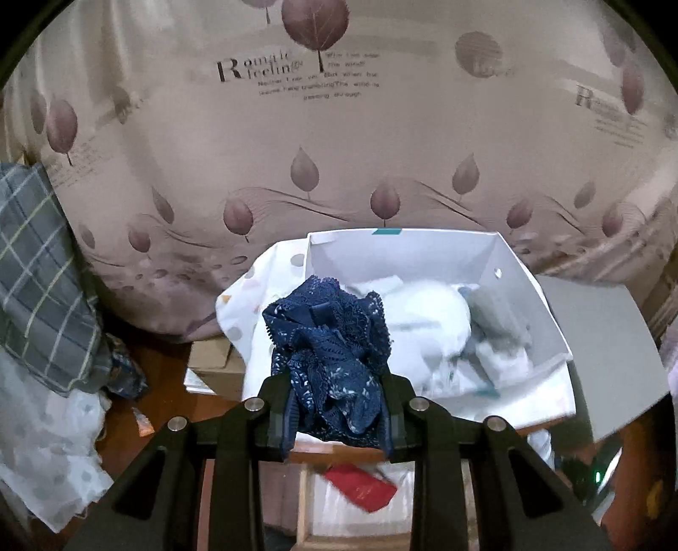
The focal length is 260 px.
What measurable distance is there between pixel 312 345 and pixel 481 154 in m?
0.452

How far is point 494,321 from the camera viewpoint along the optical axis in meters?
0.258

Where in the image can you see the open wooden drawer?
[303, 509]

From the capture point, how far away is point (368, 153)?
396 millimetres

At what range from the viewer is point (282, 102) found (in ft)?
1.054

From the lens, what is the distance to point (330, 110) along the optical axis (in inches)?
13.21

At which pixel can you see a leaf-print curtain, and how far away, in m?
[339, 127], 0.359 m

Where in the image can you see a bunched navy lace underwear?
(329, 339)

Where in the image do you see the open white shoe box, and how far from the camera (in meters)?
[538, 296], 0.258 meters

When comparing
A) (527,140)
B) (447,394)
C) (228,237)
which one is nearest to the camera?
(447,394)

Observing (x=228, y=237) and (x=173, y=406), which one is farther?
(x=173, y=406)

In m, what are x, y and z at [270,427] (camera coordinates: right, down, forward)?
(-0.021, 0.043, 0.071)

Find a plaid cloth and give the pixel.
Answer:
(38,275)

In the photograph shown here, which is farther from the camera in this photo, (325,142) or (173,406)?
(173,406)

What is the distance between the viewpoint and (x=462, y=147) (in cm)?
36.2

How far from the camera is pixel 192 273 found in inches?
22.41

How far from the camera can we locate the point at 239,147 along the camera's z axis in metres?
0.375

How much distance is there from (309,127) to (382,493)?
622 millimetres

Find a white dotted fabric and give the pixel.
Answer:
[38,445]

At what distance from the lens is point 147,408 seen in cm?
69.6

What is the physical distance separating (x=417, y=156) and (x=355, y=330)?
1.316 feet

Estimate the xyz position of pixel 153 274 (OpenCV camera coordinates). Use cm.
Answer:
(-48.1, -3.7, 55.7)

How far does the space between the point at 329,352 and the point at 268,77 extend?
15.86 inches
